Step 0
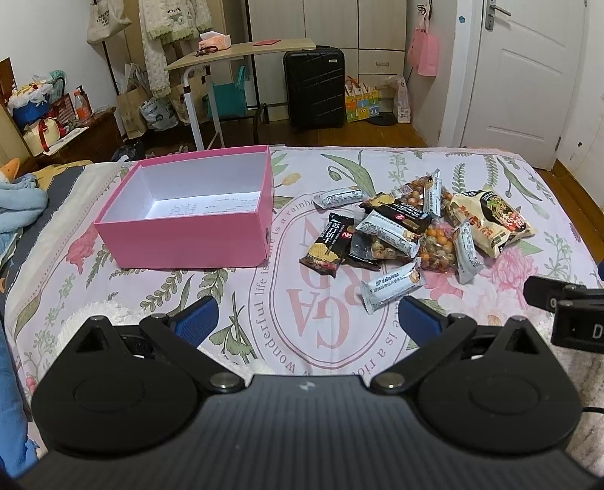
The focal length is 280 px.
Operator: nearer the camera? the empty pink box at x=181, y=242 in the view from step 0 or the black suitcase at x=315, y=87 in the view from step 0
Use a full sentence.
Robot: Of the black suitcase at x=315, y=87 in the view from step 0 and the empty pink box at x=181, y=242 in the view from step 0, the one nearer the lens is the empty pink box.
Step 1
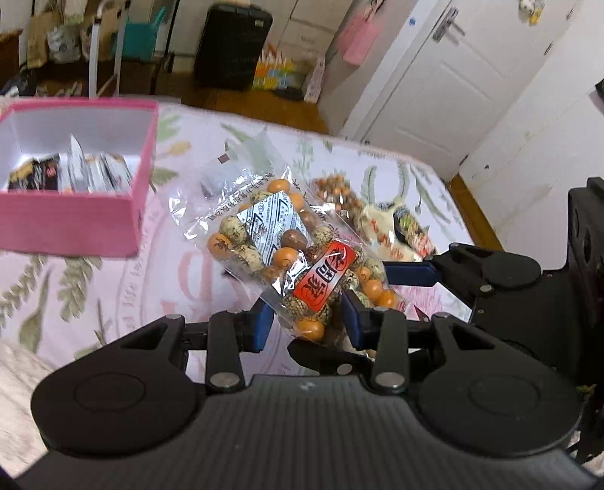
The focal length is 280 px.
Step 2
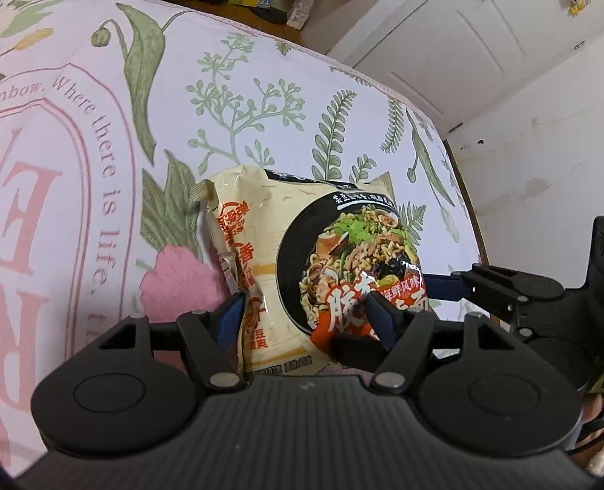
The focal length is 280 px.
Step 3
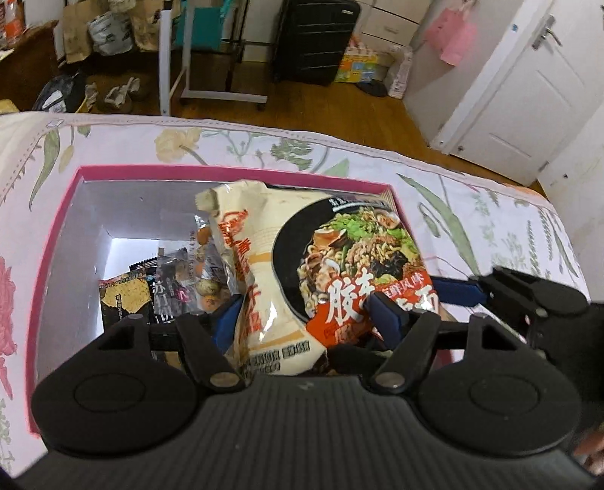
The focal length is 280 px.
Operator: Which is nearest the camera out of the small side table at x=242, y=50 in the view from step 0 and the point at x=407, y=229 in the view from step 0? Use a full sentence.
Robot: When the small side table at x=242, y=50 in the view from step 0 and the point at x=407, y=229 in the view from step 0 are compared by distance to the camera, the closer is the point at x=407, y=229 in the view from step 0.
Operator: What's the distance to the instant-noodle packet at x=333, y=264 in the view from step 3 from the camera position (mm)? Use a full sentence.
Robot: The distance from the camera to the instant-noodle packet at x=333, y=264 in the view from step 3 comes out to 146 mm.
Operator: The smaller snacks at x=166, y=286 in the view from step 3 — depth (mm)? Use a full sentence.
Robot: From the lens, the smaller snacks at x=166, y=286 in the view from step 3 is about 231 mm away.
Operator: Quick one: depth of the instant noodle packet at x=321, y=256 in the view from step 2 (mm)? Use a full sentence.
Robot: The instant noodle packet at x=321, y=256 in the view from step 2 appears at a camera distance of 146 mm.
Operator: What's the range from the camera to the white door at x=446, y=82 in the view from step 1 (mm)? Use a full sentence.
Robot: The white door at x=446, y=82 in the view from step 1 appears at a camera distance of 1256 mm.
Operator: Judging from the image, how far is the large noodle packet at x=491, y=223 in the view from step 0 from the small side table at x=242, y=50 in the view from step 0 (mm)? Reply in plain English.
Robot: Straight-line distance, the large noodle packet at x=491, y=223 in the view from step 0 to the small side table at x=242, y=50 in the view from step 0: 1023 mm.
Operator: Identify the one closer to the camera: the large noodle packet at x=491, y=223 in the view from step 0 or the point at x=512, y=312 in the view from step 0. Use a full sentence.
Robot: Of the two, the large noodle packet at x=491, y=223 in the view from step 0 and the point at x=512, y=312 in the view from step 0, the one nearest the camera is the point at x=512, y=312 in the view from step 0.
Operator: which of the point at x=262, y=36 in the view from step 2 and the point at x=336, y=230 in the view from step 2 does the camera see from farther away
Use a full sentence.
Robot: Of the point at x=262, y=36 in the view from step 2 and the point at x=336, y=230 in the view from step 2, the one sitting further away is the point at x=262, y=36 in the view from step 2.
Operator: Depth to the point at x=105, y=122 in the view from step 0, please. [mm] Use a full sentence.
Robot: The point at x=105, y=122 in the view from step 0 sits 1029 mm from the camera.
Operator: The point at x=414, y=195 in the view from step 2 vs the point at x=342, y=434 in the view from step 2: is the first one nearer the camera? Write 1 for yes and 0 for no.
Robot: 0
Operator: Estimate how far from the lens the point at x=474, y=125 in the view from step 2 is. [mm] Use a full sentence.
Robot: The distance from the camera to the point at x=474, y=125 in the view from step 2 is 1426 mm.
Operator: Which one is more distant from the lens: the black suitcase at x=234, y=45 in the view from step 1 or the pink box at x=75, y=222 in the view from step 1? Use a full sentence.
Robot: Looking at the black suitcase at x=234, y=45 in the view from step 1 and the pink box at x=75, y=222 in the view from step 1, the one further back is the black suitcase.
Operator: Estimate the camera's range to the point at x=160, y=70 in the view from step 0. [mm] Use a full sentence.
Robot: The distance from the camera to the point at x=160, y=70 in the view from step 0 comes out to 1158 mm.
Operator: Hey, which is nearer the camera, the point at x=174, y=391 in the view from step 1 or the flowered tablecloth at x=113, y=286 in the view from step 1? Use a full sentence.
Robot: Between the point at x=174, y=391 in the view from step 1 and the flowered tablecloth at x=113, y=286 in the view from step 1, the lens is nearest to the point at x=174, y=391 in the view from step 1.
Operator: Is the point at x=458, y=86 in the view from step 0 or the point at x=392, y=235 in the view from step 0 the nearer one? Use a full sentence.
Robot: Looking at the point at x=458, y=86 in the view from step 0 and the point at x=392, y=235 in the view from step 0, the camera sits closer to the point at x=392, y=235 in the view from step 0.
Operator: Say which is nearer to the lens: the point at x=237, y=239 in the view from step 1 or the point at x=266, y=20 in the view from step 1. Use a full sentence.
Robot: Between the point at x=237, y=239 in the view from step 1 and the point at x=266, y=20 in the view from step 1, the lens is nearest to the point at x=237, y=239 in the view from step 1.
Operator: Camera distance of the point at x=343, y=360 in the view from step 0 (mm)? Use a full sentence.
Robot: The camera sees the point at x=343, y=360 in the view from step 0 at a depth of 325 mm.
